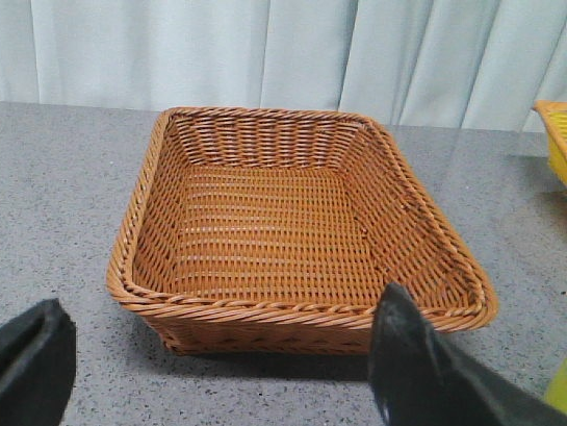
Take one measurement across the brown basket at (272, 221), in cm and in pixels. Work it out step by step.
Physical size ~ 24.2 cm
Opposite edges: (120, 231), (455, 231)
Size in the image = 455 - 120 = 335 px
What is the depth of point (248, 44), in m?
0.697
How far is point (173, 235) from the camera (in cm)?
43.4
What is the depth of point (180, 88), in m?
0.732
